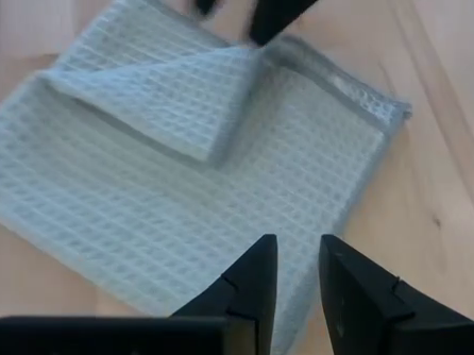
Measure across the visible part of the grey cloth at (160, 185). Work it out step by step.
Physical size ≈ 17.3 cm
Endpoints: (100, 286), (244, 48)
Size in pixels = √((244 − 100)² + (286 − 48)²) = 278 px
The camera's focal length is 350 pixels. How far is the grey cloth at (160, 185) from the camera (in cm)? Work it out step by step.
Depth = focal length × physical size ÷ size in pixels = 350 × 17.3 ÷ 278 = 21.8 cm
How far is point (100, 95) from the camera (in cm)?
20.3
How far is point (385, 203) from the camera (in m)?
0.219
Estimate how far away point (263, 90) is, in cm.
23.5
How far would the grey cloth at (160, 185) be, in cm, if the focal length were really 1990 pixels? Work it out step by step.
Depth = focal length × physical size ÷ size in pixels = 1990 × 17.3 ÷ 278 = 123.8 cm
